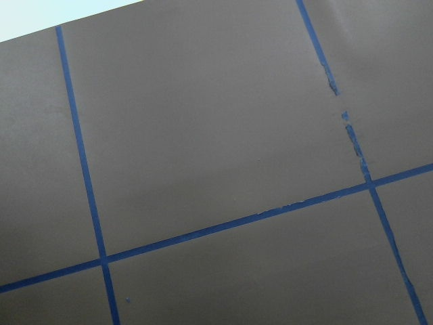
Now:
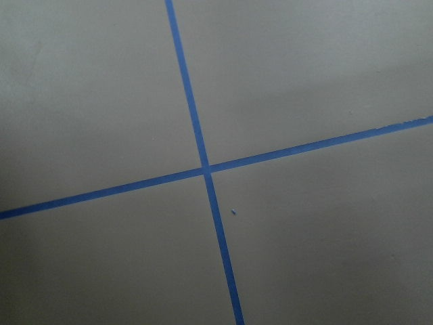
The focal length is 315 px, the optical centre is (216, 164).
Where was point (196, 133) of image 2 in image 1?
[95, 226]
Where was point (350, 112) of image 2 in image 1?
[233, 199]
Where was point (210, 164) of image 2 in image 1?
[107, 255]
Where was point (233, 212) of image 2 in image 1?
[127, 300]
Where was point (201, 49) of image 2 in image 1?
[100, 148]
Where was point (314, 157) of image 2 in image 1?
[201, 244]
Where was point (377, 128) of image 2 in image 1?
[259, 214]
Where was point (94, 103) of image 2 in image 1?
[6, 203]
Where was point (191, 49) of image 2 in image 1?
[91, 148]
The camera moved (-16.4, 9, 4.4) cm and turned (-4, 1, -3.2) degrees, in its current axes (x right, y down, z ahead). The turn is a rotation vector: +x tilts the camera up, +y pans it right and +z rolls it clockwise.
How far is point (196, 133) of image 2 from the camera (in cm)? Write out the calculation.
In image 1: (95, 226)
Lens distortion: small
Without the rotation = (95, 226) rotated by (4, -1, 3.2) degrees = (87, 197)
Shift in x = 87 - 196 = -109 px
Pixels from centre = 87 - 216 = -129 px
Depth = (focal length × move right - pixels from centre × move ahead) / shift = (315 × (-16.4) - (-129) × 4.4) / (-109) = (-5166 - (-567.6)) / (-109) = -4598.4 / (-109) = 42.2 cm
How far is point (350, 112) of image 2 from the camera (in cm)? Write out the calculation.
In image 1: (233, 199)
Lens distortion: small
Without the rotation = (233, 199) rotated by (4, -1, 3.2) degrees = (226, 178)
Shift in x = 226 - 350 = -124 px
Pixels from centre = 226 - 216 = 10 px
Depth = (focal length × move right - pixels from centre × move ahead) / shift = (315 × (-16.4) - 10 × 4.4) / (-124) = (-5166 - 44) / (-124) = -5210 / (-124) = 42.0 cm
